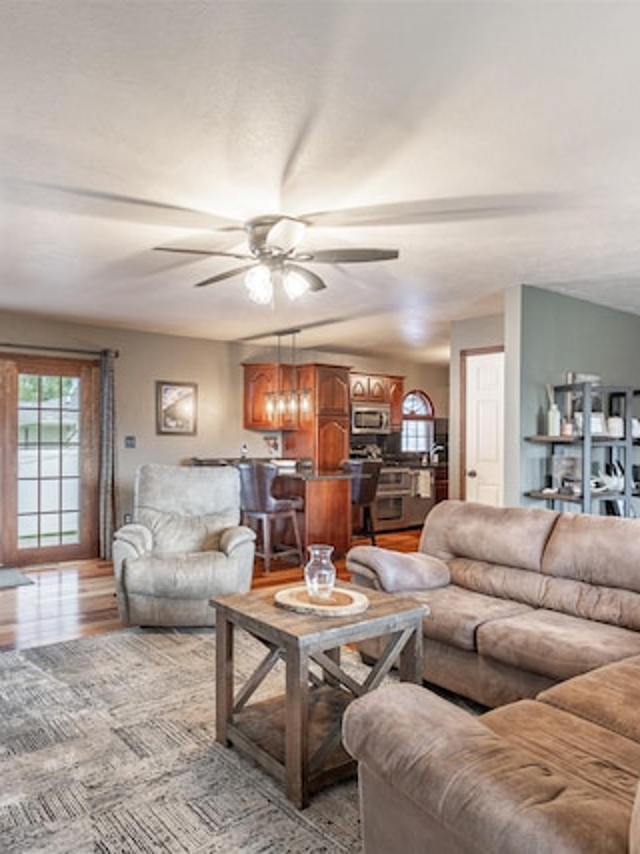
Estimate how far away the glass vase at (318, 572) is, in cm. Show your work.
Edges: (319, 544), (319, 600)
Physical size ≈ 22.4 cm
Apparent size = 600 - 544 = 56 px
Focal length ≈ 600 px
Distance from the camera = focal length · physical size / apparent size = 600 · 22.4 / 56 = 240.0 cm
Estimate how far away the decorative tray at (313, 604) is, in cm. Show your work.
Edges: (273, 598), (369, 604)
Physical size ≈ 36.9 cm
Apparent size = √((369 - 273)² + (604 - 598)²) = 96 px
Distance from the camera = focal length · physical size / apparent size = 600 · 36.9 / 96 = 230.6 cm
